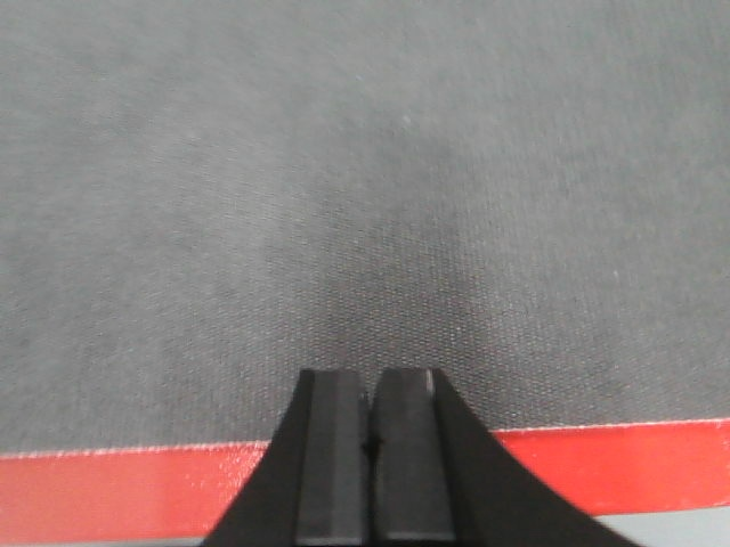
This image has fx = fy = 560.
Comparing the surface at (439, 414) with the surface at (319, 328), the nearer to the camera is the surface at (439, 414).
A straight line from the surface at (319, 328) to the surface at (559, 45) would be 7 in long.
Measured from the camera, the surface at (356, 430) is 4 in away.
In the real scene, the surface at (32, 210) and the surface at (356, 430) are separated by 8 in, point to point.
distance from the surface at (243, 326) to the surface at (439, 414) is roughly 6 in
